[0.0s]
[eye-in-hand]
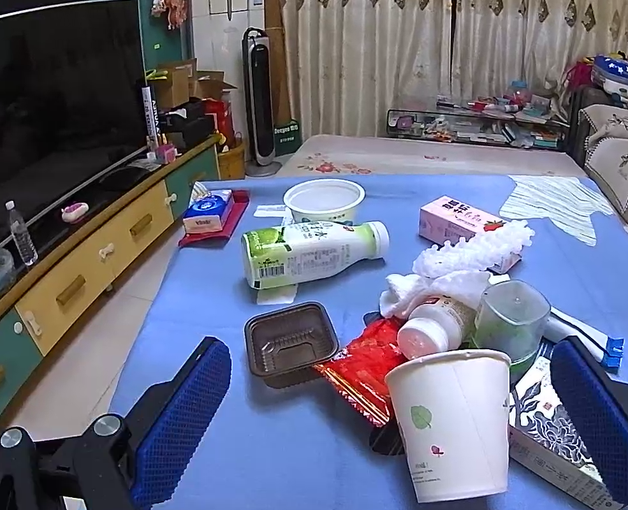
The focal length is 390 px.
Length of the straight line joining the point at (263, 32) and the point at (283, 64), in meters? roughly 0.5m
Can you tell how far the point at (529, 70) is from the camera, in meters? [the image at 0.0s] roughly 2.4m
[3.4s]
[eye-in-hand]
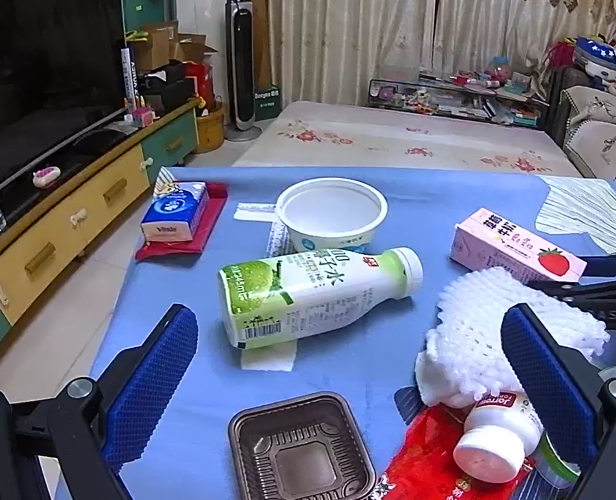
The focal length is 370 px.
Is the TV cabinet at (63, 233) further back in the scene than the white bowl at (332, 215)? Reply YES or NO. YES
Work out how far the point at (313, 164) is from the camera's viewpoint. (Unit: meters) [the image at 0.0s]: roughly 2.2m
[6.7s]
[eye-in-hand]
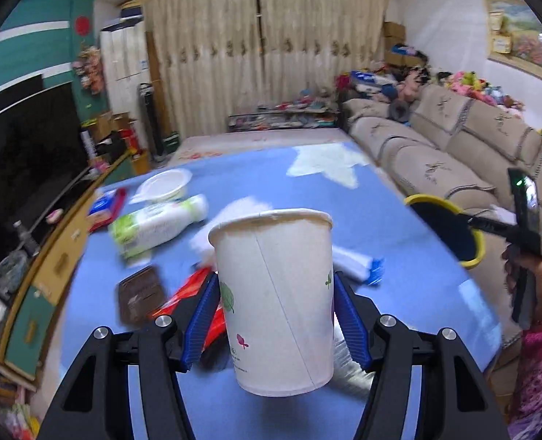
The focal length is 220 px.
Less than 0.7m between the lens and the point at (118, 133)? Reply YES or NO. NO
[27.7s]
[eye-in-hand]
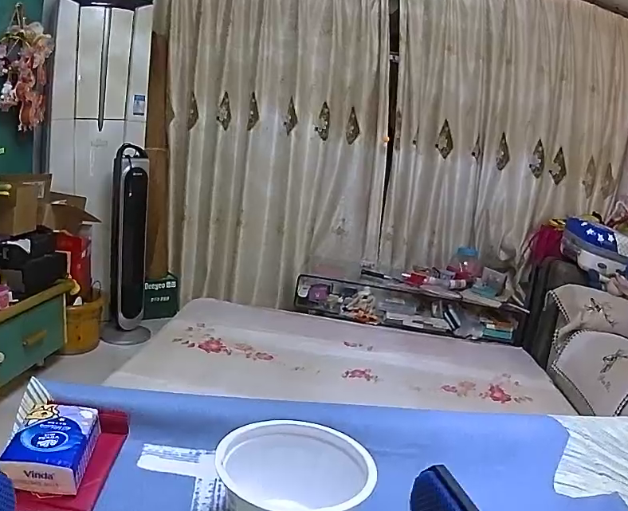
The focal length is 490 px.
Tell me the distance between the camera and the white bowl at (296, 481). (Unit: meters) roughly 0.3m
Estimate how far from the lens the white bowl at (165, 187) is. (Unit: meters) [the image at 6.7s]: roughly 0.4m
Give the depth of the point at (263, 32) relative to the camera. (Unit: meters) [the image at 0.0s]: roughly 2.2m
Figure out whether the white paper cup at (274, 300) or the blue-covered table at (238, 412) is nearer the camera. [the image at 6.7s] the white paper cup
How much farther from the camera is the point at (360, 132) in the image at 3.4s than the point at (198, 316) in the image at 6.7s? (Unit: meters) 1.9m
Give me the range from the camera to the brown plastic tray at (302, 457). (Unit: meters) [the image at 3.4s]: roughly 0.2m
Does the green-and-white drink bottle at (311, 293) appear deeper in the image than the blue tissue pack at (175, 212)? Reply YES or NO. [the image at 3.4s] NO
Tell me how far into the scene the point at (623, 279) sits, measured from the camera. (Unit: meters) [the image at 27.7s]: roughly 2.0m
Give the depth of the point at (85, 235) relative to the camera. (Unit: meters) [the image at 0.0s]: roughly 1.4m
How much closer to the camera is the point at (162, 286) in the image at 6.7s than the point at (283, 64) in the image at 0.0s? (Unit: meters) 2.5m
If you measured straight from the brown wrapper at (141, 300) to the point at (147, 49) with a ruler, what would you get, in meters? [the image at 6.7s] roughly 2.8m
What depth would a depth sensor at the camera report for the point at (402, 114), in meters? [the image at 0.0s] roughly 2.6m
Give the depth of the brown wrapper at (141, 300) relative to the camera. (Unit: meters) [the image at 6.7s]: roughly 0.2m
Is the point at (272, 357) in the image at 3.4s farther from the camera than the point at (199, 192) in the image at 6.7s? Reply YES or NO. NO
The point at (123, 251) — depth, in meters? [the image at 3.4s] roughly 1.5m
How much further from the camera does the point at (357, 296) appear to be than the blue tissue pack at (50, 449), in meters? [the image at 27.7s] roughly 2.3m
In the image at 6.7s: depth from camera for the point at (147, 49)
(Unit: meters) roughly 1.7m
